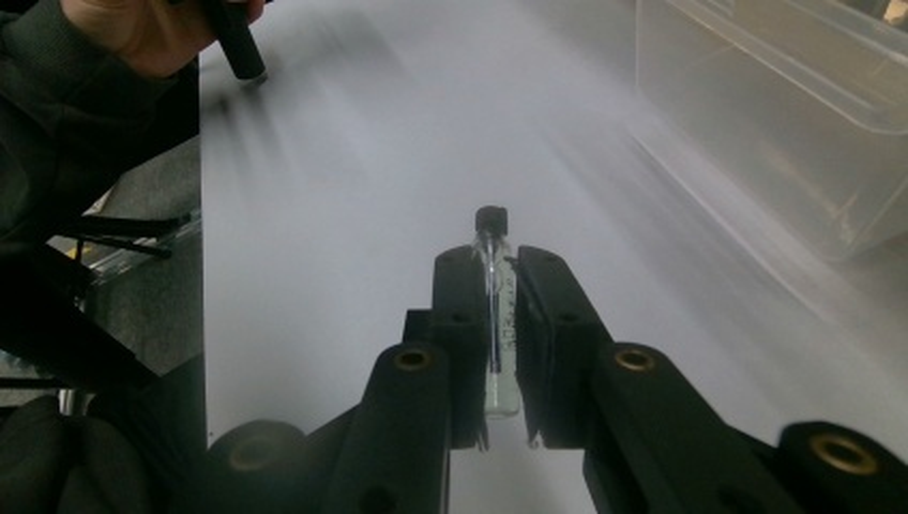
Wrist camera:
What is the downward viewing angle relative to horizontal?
54 degrees

